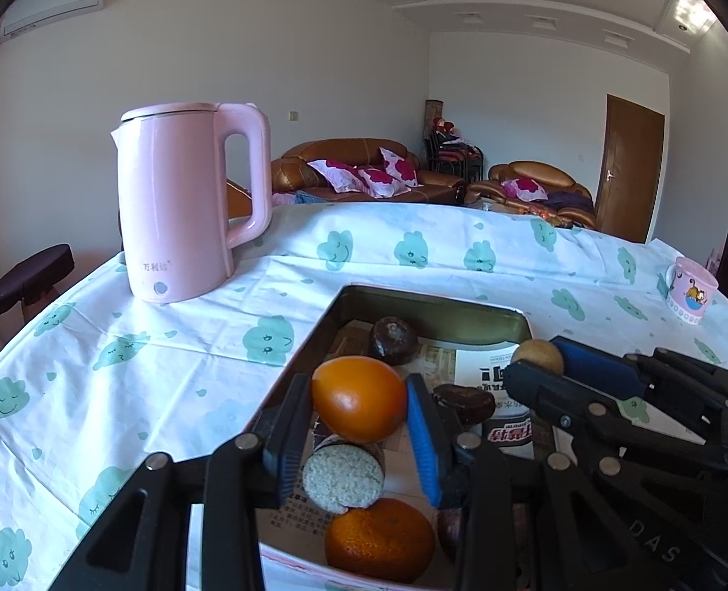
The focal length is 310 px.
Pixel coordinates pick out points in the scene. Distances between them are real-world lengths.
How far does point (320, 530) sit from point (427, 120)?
4717mm

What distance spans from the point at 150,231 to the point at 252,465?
0.30 m

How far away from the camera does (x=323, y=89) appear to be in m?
2.45

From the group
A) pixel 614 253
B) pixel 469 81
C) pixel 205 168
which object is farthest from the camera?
pixel 469 81

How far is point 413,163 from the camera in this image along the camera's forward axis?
3.30 m

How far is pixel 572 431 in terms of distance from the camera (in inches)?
3.26

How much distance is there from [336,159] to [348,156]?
0.17 m

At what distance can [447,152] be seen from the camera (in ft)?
11.53

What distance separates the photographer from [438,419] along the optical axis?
0.286 feet

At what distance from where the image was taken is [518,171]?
321.0cm

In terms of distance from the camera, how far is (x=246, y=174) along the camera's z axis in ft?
7.22

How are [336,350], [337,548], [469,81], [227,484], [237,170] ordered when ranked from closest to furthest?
1. [227,484]
2. [337,548]
3. [336,350]
4. [237,170]
5. [469,81]

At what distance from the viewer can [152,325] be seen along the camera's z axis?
9.99 inches

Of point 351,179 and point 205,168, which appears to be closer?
point 205,168

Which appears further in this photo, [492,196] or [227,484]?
[492,196]

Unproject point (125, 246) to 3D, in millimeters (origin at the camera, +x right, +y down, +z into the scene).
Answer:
(-270, -58, 268)

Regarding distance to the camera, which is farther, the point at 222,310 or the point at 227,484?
the point at 222,310

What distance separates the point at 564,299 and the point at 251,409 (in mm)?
367

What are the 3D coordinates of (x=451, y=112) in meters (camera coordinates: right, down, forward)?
(1.281, -2.662, 3.748)

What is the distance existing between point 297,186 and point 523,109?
3.27 m

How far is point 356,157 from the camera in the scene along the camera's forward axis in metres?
2.70

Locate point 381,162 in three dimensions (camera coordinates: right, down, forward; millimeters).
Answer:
(186, -1368, 2930)

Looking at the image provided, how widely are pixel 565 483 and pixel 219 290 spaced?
0.35m
